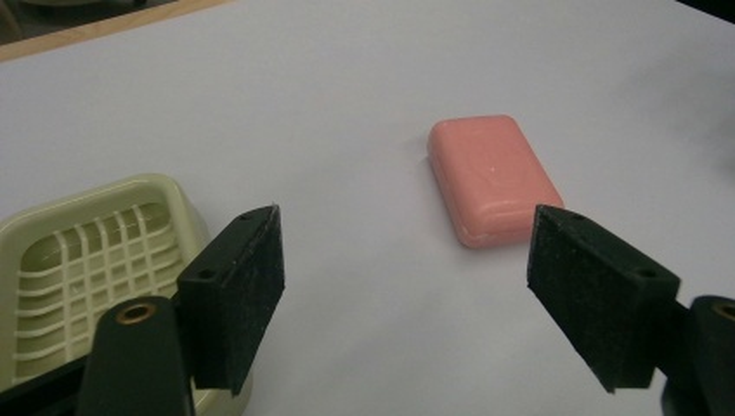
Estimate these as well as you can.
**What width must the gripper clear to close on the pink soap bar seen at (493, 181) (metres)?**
The breadth of the pink soap bar seen at (493, 181) is about 0.053 metres.

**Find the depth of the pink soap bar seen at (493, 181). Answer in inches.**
The range from the camera to the pink soap bar seen at (493, 181) is 7.6 inches.

